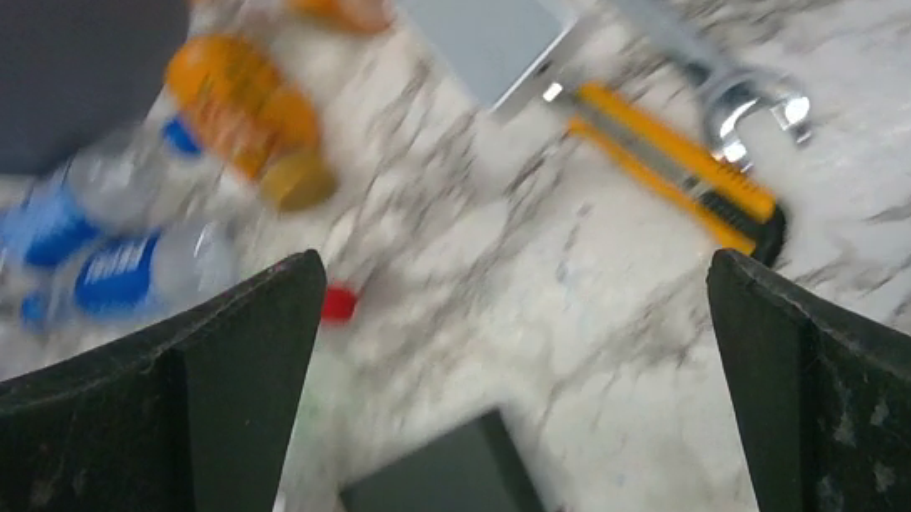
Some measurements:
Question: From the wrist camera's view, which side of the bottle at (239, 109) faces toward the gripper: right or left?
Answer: right

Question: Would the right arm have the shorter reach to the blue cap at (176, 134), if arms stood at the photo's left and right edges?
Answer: no

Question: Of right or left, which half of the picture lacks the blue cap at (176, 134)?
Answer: right

